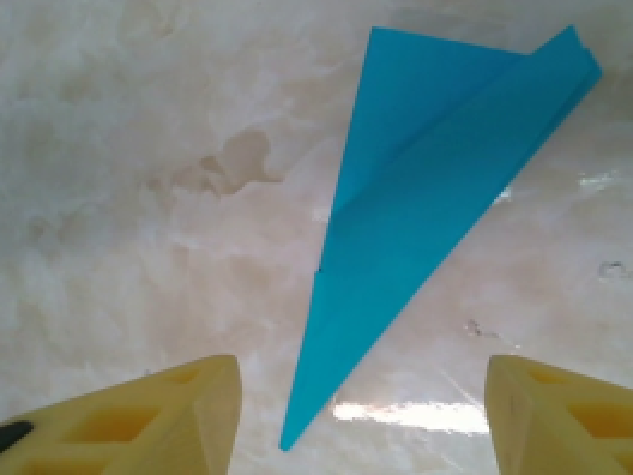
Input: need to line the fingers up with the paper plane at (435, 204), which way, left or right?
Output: right
